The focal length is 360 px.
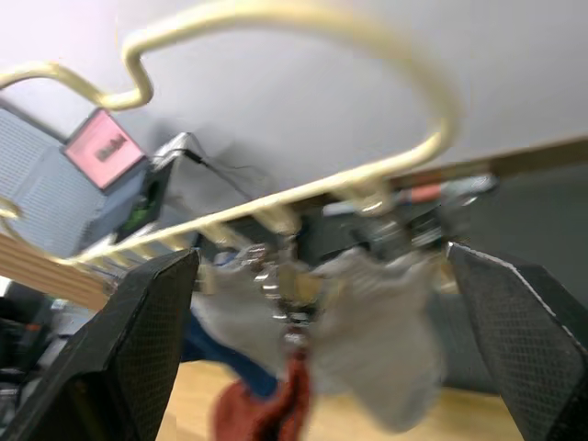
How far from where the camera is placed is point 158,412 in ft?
0.247

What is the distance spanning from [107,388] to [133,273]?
0.026m

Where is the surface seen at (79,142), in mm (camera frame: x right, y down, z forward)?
(-757, -265, 1256)

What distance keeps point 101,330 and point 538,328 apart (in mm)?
81

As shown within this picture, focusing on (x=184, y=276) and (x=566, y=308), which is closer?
(x=566, y=308)

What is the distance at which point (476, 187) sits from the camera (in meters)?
1.090

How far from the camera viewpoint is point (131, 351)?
0.212 feet

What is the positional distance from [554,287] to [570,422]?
0.080 ft

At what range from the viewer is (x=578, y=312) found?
0.065 metres

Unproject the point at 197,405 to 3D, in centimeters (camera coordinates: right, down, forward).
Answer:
(-12.9, 24.9, 47.4)

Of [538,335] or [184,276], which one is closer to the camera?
[538,335]

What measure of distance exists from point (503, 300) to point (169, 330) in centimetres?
7.4

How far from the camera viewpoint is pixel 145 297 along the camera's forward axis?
71 millimetres

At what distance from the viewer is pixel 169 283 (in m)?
0.082

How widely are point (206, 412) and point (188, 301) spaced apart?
0.437 m

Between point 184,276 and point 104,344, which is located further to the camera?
point 184,276

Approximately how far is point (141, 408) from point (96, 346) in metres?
0.016

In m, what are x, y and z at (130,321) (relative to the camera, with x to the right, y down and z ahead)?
(-0.030, 0.019, 0.066)

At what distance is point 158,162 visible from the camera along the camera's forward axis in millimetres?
1151

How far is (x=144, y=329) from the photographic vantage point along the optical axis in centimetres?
6.9

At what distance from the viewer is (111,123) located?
1169mm
